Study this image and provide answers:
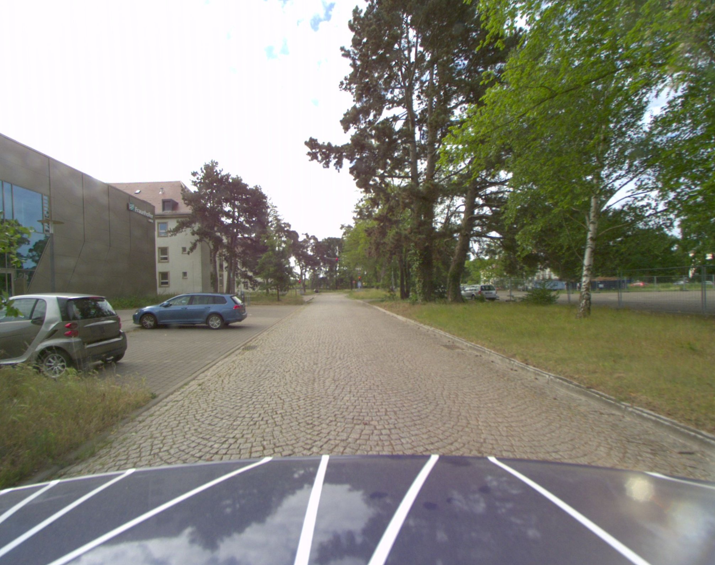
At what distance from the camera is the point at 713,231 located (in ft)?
29.4

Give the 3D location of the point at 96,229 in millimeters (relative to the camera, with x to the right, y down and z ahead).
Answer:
(-19836, -4002, 22802)

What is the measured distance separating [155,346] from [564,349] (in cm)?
1075

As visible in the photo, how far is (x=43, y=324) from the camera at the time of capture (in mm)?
5163

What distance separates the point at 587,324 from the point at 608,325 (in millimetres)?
465

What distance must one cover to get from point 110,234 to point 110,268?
2.70 metres

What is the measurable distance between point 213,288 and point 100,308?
44.1 metres

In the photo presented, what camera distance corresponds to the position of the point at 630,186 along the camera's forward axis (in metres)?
10.0

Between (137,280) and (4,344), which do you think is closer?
(4,344)

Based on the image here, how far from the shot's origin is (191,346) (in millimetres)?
9429

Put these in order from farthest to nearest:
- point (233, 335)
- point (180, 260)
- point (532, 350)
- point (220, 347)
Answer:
1. point (180, 260)
2. point (233, 335)
3. point (220, 347)
4. point (532, 350)

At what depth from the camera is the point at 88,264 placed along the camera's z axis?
71.4 feet

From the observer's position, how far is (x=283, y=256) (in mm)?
33762

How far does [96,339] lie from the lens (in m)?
5.78

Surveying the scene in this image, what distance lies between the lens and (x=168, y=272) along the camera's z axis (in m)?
42.5

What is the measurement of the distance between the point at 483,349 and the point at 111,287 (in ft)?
91.3

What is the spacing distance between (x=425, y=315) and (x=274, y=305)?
20539 mm

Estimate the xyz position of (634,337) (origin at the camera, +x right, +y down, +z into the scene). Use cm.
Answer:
(638, 129, 822)

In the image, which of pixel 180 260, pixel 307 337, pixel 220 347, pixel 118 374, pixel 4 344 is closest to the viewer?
pixel 4 344

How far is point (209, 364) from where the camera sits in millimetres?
7324

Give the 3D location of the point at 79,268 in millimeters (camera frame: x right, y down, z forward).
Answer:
(-19574, -969, 20845)

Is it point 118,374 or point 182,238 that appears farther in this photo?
point 182,238

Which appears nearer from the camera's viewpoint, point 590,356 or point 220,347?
point 590,356
